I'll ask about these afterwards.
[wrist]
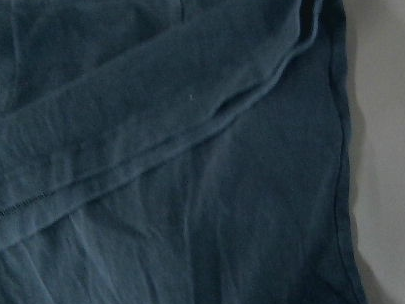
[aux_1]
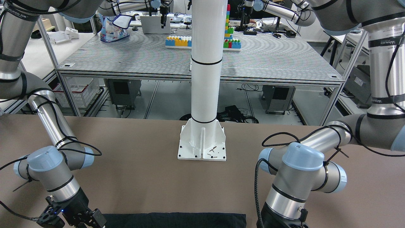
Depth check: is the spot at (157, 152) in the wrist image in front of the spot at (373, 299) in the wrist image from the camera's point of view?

Nope.

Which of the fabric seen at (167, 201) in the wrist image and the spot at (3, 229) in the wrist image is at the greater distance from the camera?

The spot at (3, 229) in the wrist image is farther.

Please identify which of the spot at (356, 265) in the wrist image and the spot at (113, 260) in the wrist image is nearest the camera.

Pretty sure it's the spot at (356, 265) in the wrist image.

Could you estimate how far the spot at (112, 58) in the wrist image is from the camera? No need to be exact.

I'd estimate 11 in.

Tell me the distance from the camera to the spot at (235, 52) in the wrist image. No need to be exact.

Estimated at 10 in.

